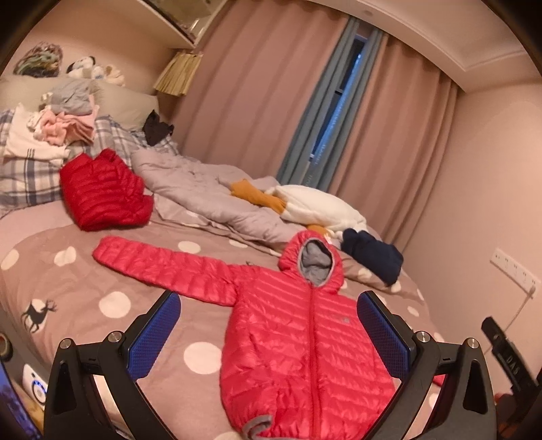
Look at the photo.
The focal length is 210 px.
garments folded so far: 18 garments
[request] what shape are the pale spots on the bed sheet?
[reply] round, like polka dots
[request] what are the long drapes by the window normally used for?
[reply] blocking light and giving privacy
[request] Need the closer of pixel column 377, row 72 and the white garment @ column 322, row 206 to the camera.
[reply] The white garment @ column 322, row 206
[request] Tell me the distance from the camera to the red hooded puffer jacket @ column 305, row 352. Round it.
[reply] 0.34 meters
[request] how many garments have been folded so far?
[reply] 18 garments have been folded so far.
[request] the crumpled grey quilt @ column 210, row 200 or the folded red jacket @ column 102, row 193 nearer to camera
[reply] The folded red jacket
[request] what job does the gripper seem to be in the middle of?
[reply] folding clothes on a bed
